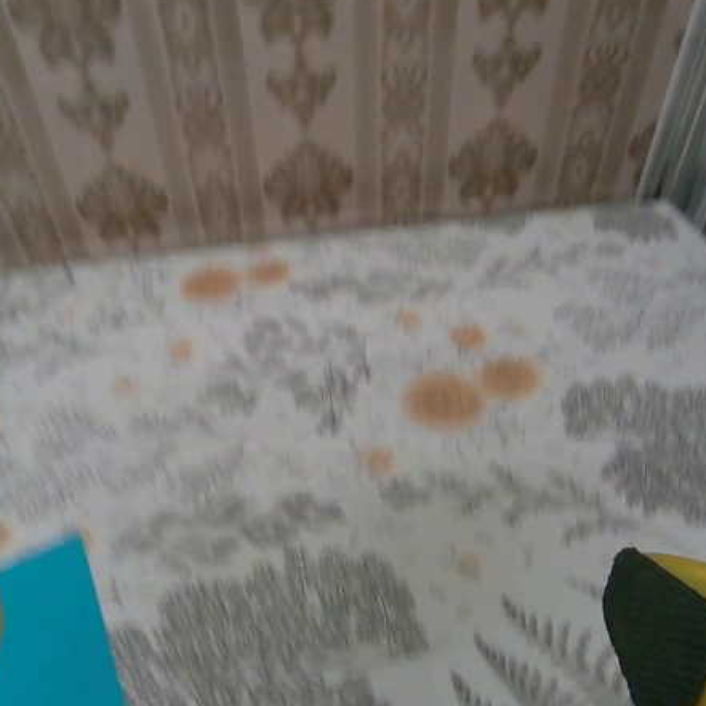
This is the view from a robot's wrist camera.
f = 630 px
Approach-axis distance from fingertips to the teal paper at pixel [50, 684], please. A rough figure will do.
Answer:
9 cm
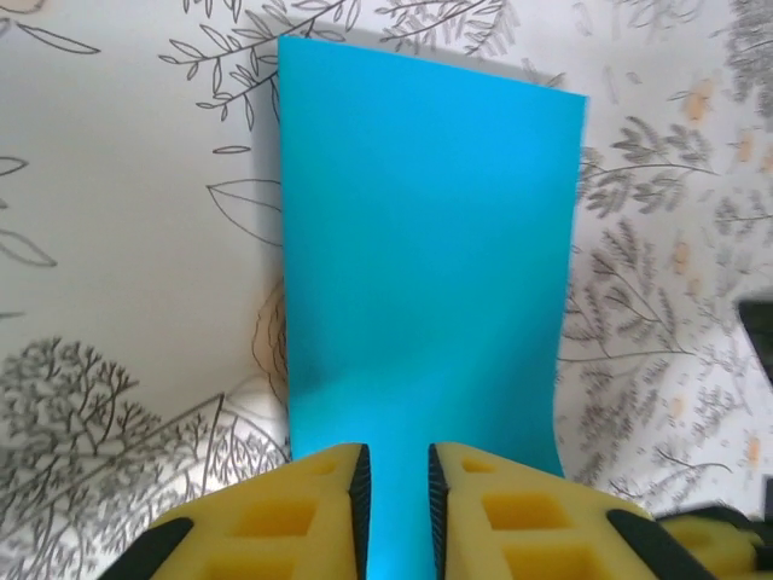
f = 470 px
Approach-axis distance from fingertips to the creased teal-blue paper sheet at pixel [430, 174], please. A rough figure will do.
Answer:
6 cm
